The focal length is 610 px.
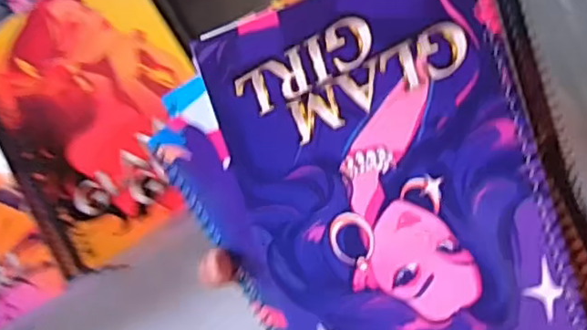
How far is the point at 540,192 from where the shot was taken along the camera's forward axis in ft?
0.893

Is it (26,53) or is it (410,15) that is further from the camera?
(26,53)

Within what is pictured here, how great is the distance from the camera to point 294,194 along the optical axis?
0.316m

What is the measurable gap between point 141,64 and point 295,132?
20.3 centimetres

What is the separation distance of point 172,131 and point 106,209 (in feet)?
0.505

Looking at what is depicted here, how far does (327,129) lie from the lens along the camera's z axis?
0.301m

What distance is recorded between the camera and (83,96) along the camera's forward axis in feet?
1.556

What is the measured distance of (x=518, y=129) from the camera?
0.272 meters

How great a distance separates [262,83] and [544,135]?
0.144 m

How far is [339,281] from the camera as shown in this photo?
313 mm

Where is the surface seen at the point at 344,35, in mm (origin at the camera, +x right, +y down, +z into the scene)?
(25, -62, 291)

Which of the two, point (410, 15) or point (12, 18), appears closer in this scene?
point (410, 15)

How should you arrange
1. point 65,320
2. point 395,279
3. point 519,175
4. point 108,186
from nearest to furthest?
point 519,175, point 395,279, point 108,186, point 65,320

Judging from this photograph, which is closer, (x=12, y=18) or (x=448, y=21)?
(x=448, y=21)

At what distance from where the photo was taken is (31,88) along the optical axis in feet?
1.588

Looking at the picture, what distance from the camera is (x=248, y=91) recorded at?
31.3 cm

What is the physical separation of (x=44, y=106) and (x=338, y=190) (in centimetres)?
28.3

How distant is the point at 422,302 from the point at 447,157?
7.4cm

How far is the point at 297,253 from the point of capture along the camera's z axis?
318 mm

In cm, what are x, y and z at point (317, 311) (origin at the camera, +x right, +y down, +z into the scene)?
(1.3, 7.7, 32.2)

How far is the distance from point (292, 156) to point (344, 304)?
0.268ft

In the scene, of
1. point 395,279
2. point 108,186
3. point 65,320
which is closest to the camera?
point 395,279

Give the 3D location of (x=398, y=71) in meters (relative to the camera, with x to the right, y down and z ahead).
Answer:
(0.050, -0.044, 0.285)
